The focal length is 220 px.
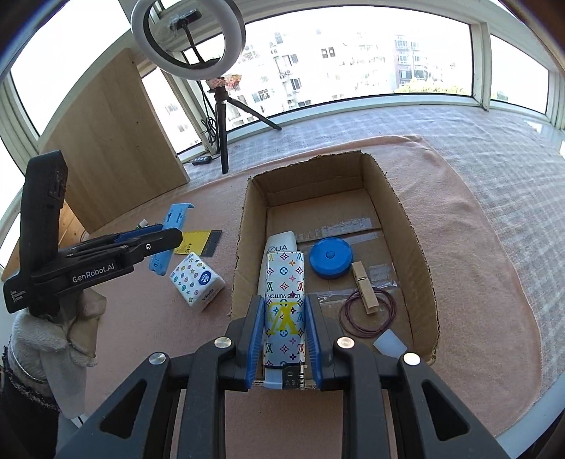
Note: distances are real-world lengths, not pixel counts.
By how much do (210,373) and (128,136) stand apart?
58.0cm

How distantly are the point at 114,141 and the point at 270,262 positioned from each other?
1.898 feet

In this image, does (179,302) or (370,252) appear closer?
(370,252)

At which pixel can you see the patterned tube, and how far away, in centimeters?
(284,307), 11.5 centimeters

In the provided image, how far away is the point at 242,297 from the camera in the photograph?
206 mm

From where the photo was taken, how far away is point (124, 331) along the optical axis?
0.944ft

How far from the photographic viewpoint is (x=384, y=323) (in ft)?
0.623

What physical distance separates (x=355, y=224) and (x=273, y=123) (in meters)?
0.378

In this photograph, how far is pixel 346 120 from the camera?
459mm

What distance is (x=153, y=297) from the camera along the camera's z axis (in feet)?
1.019

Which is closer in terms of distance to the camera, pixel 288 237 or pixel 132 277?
pixel 288 237

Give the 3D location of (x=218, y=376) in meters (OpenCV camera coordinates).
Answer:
(-0.023, 0.046, 0.064)

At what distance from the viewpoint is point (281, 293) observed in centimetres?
11.9

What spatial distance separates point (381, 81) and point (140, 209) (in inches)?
30.48

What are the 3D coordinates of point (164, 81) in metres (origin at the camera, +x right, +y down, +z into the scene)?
(-0.320, -0.438, 0.393)

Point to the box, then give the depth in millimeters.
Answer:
[405, 226], 187 millimeters

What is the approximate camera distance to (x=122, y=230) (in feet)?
1.629

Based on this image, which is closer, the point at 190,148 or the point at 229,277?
the point at 229,277

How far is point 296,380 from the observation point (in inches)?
3.92
